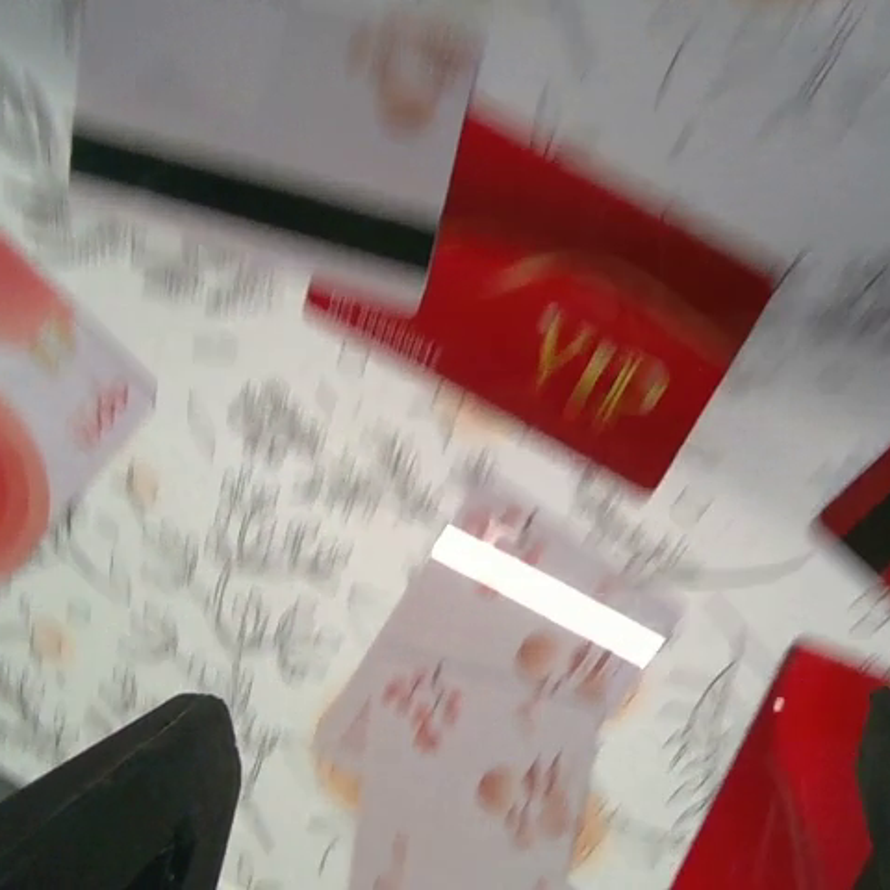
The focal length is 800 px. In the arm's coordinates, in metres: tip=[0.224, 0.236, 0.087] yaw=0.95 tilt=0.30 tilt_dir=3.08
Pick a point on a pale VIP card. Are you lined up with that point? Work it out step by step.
Pale VIP card: pixel (13, 399)
Spot straight below the gripper: (619, 539)
Offset right in the image ≈ -0.147 m
Offset up in the image ≈ 0.030 m
Image right, in the arm's axes = (cos(yaw), sin(yaw)) = (cos(0.95), sin(0.95)) = (0.582, 0.813)
Image up, in the arm's axes = (-sin(yaw), cos(yaw)) = (-0.813, 0.582)
Move = offset right × image right + offset up × image up = -0.147 × (0.582, 0.813) + 0.030 × (-0.813, 0.582) = (-0.110, -0.102) m
New position = tip + move = (0.224, 0.236) + (-0.110, -0.102) = (0.114, 0.134) m
Length of the move = √((-0.110)² + (-0.102)²) = 0.150 m
Lined up (within 0.02 m)? 0.150 ≥ 0.02, so no
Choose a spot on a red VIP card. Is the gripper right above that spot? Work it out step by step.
Red VIP card: pixel (586, 314)
Spot straight below the gripper: (619, 539)
Offset right in the image ≈ -0.007 m
Offset up in the image ≈ 0.048 m
Image right, in the arm's axes = (cos(yaw), sin(yaw)) = (cos(0.95), sin(0.95)) = (0.582, 0.813)
Image up, in the arm's axes = (-sin(yaw), cos(yaw)) = (-0.813, 0.582)
Move = offset right × image right + offset up × image up = -0.007 × (0.582, 0.813) + 0.048 × (-0.813, 0.582) = (-0.043, 0.022) m
New position = tip + move = (0.224, 0.236) + (-0.043, 0.022) = (0.181, 0.258) m
Length of the move = √((-0.043)² + 0.022²) = 0.048 m
Lined up (within 0.02 m)? 0.048 ≥ 0.02, so no
